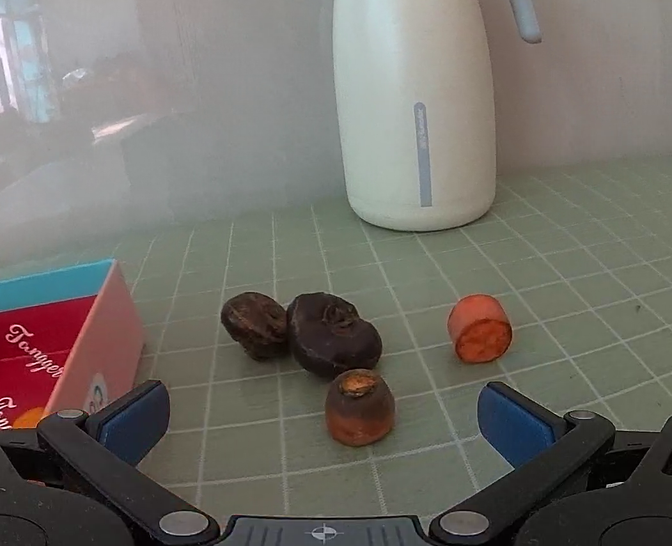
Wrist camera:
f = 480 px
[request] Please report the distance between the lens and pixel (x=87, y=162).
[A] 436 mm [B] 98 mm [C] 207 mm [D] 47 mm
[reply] [A]
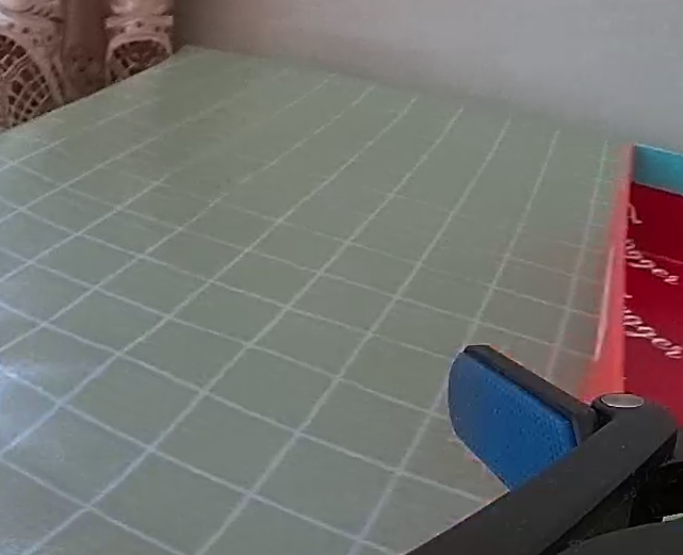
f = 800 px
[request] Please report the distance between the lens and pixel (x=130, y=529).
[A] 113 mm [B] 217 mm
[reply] [B]
